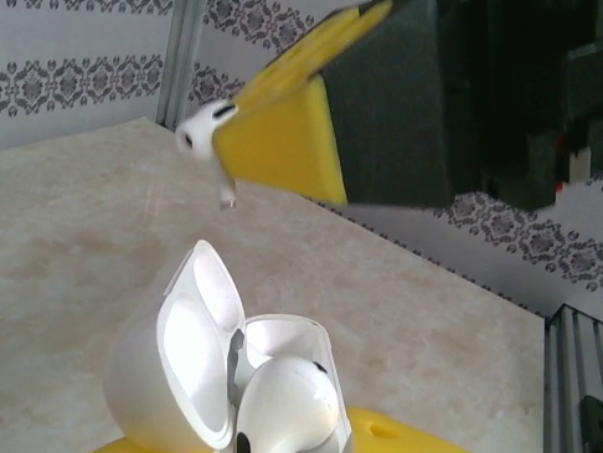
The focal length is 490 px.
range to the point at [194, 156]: 14.4 centimeters
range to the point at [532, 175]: 13.8 centimeters
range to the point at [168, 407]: 5.9 centimeters
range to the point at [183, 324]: 7.4 centimeters
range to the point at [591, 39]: 12.0 centimeters
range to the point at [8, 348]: 36.2 centimeters
